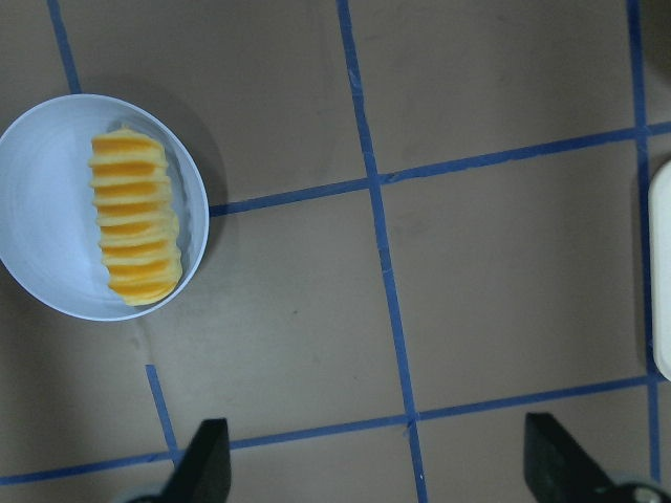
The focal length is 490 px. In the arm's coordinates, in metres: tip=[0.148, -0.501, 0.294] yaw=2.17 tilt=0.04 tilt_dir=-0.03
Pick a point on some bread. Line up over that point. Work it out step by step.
Bread: pixel (138, 222)
Going straight down, the gripper lands at: (359, 266)
Error right in the picture ≈ -0.185 m
Error up in the picture ≈ 0.049 m
Picture right, in the arm's axes = (cos(yaw), sin(yaw)) = (cos(2.17), sin(2.17)) = (-0.564, 0.826)
Picture up, in the arm's axes = (-sin(yaw), cos(yaw)) = (-0.826, -0.564)
Move = error right * picture right + error up * picture up = -0.185 * (-0.564, 0.826) + 0.049 * (-0.826, -0.564) = (0.064, -0.180) m
New position = tip + move = (0.148, -0.501) + (0.064, -0.180) = (0.212, -0.681) m
Length of the move = sqrt(0.064^2 + (-0.180)^2) = 0.191 m
Lined up already (within 0.02 m)? 0.191 >= 0.02, so no
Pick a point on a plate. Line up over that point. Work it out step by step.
Plate: pixel (49, 235)
Going straight down, the gripper lands at: (359, 266)
Error right in the picture ≈ -0.287 m
Error up in the picture ≈ 0.036 m
Picture right, in the arm's axes = (cos(yaw), sin(yaw)) = (cos(2.17), sin(2.17)) = (-0.564, 0.826)
Picture up, in the arm's axes = (-sin(yaw), cos(yaw)) = (-0.826, -0.564)
Move = error right * picture right + error up * picture up = -0.287 * (-0.564, 0.826) + 0.036 * (-0.826, -0.564) = (0.132, -0.257) m
New position = tip + move = (0.148, -0.501) + (0.132, -0.257) = (0.280, -0.758) m
Length of the move = sqrt(0.132^2 + (-0.257)^2) = 0.289 m
Lined up already (within 0.02 m)? 0.289 >= 0.02, so no
